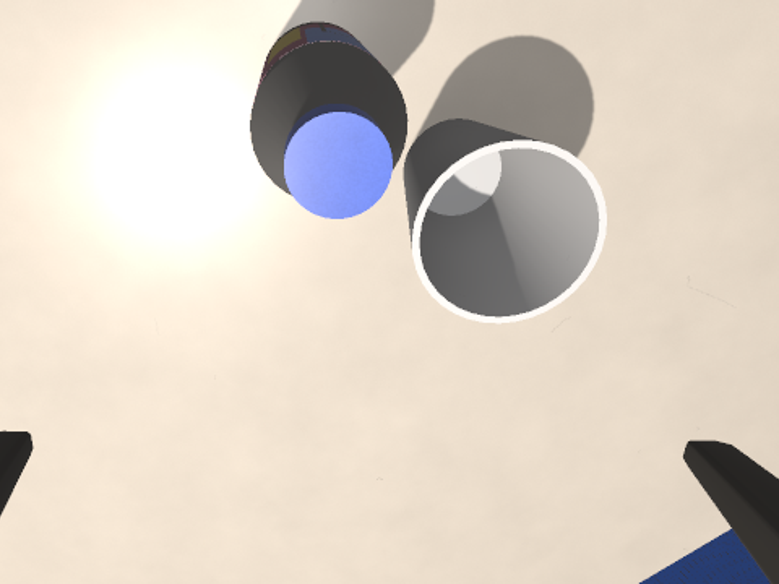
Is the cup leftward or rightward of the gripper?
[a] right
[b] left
a
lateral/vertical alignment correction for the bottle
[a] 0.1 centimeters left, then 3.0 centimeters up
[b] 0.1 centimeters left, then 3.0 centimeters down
a
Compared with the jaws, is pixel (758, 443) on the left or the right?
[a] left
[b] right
b
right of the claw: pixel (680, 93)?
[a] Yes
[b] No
a
